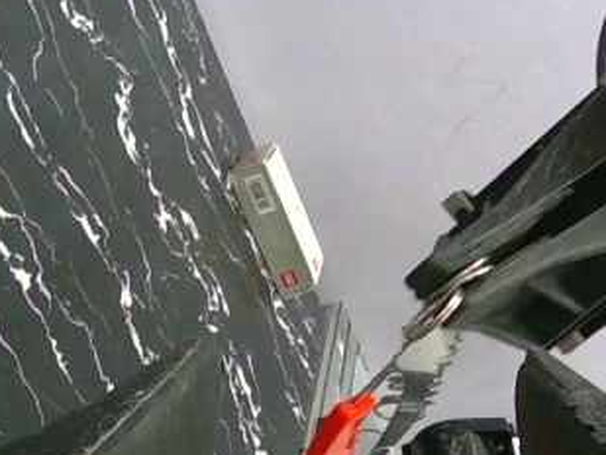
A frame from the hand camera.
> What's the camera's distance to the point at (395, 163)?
74.2 cm.
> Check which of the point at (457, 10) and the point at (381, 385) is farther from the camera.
The point at (457, 10).
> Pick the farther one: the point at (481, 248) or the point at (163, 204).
The point at (163, 204).
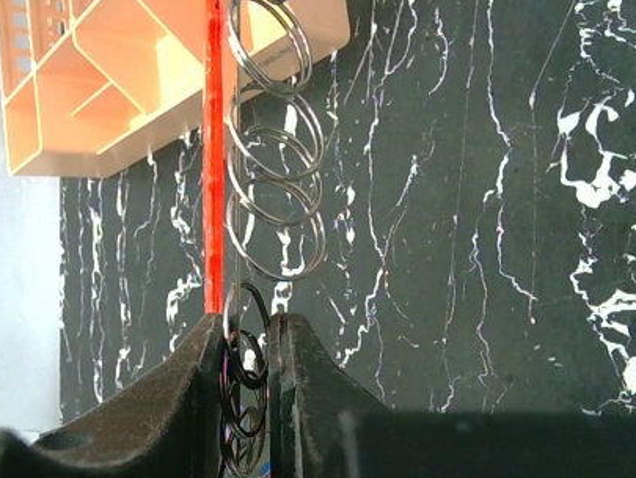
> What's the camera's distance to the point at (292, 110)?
38.1 cm.
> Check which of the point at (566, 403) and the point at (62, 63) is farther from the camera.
The point at (62, 63).
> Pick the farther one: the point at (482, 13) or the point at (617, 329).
The point at (482, 13).
